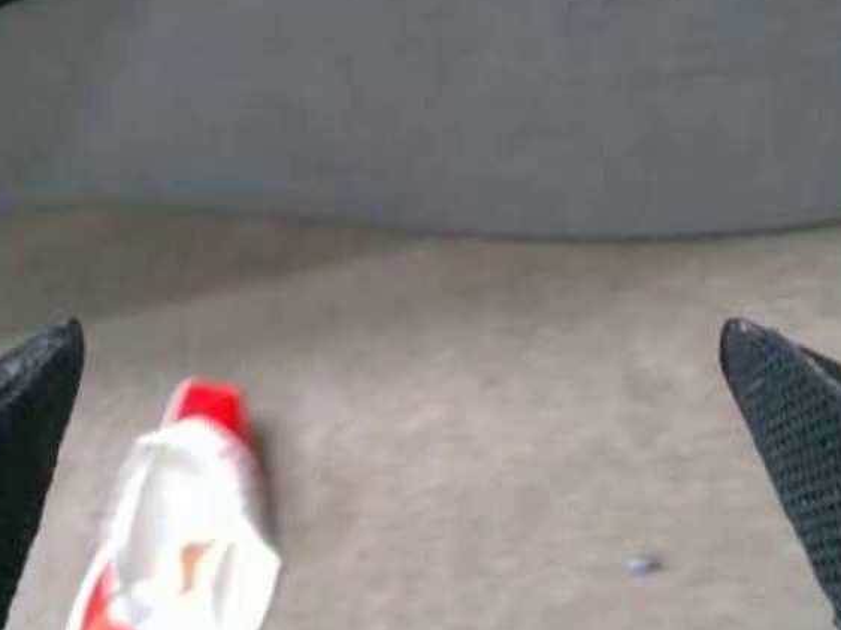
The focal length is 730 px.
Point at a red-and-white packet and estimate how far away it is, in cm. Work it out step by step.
Pixel: (178, 587)
Opposite edges: (103, 533), (272, 593)
Span in the image = sqrt((272 - 103)^2 + (593 - 533)^2) = 179 px
True span: about 9.9 cm
Depth = focal length * true span / span in the image = 730 * 9.9 / 179 = 40.4 cm
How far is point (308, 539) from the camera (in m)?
0.433
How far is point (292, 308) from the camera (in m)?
0.519
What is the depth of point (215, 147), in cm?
50.6
